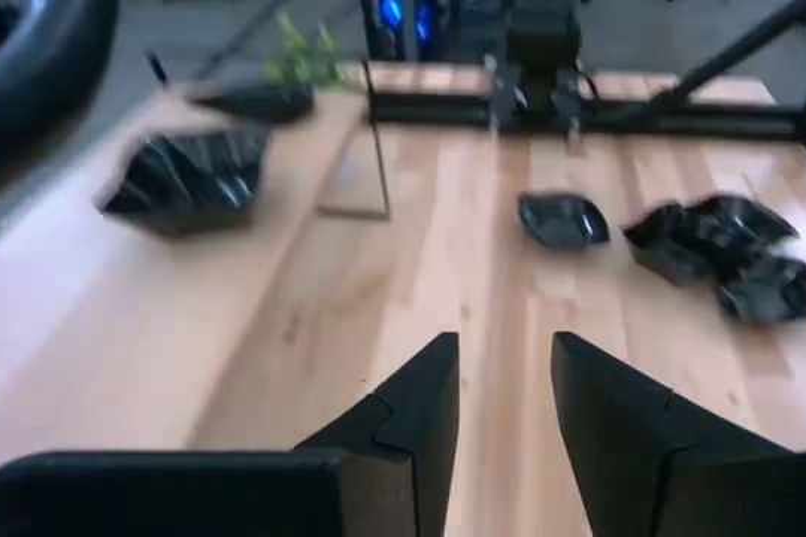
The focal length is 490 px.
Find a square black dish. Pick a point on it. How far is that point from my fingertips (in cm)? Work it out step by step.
Where the fingertips would meet: pixel (509, 357), depth ≈ 11.0 cm
Square black dish: pixel (187, 191), depth ≈ 30.0 cm
Ahead = object depth - fingertip depth = 30.0 - 11.0 = 19.0 cm
Right of the fingertips ≈ -18.3 cm
Down from the fingertips ≈ -7.0 cm
Distance = √(ahead² + right² + down²) = √(19.0² + (-18.3)² + (-7.0)²) = 27.3 cm
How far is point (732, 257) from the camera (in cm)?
45.0
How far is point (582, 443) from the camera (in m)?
0.09
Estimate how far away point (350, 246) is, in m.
0.52
